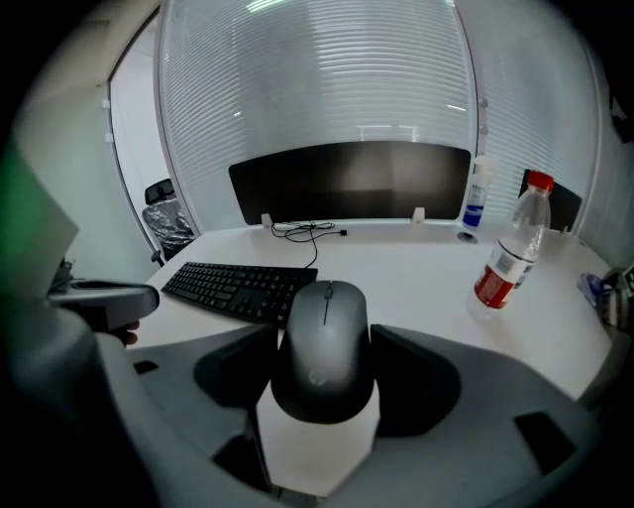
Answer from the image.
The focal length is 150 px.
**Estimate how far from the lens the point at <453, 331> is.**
0.166m

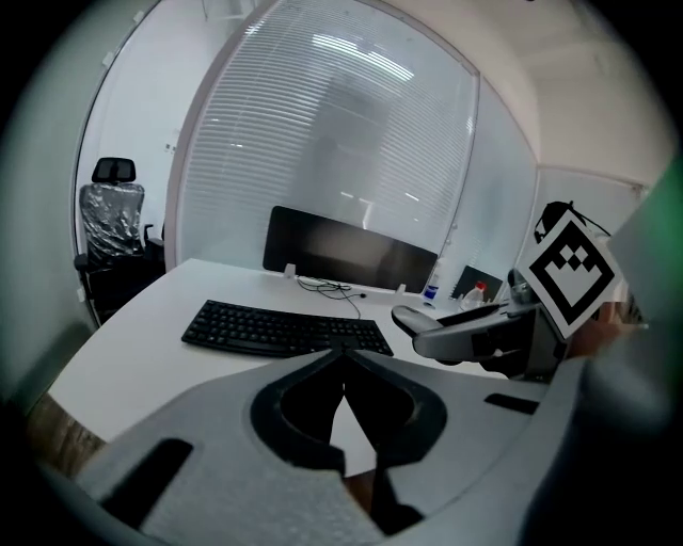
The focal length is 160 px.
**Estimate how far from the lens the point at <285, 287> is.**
0.533m

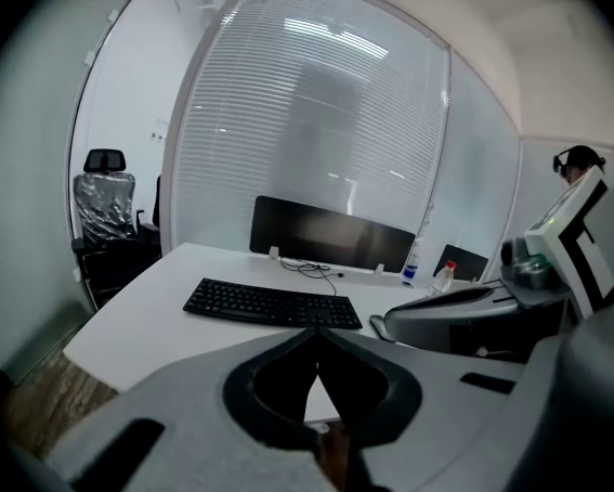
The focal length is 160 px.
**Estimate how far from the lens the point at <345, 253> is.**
0.741m

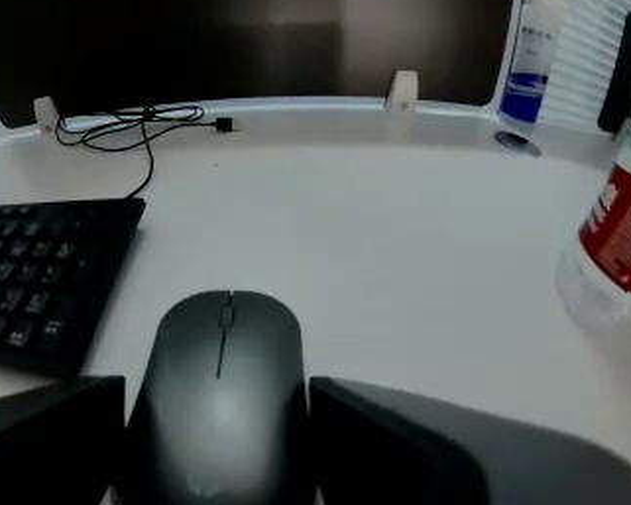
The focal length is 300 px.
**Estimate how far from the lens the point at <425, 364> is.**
0.144m

